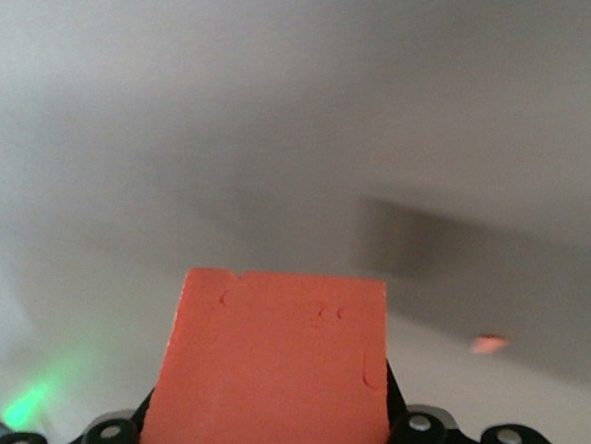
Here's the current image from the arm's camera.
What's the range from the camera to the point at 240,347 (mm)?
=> 129 mm
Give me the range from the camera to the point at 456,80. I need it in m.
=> 0.142 m
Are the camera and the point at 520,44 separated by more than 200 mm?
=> no
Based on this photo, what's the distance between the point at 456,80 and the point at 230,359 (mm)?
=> 104 mm
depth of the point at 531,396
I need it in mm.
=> 204 mm
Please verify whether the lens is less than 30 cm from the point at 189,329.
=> yes
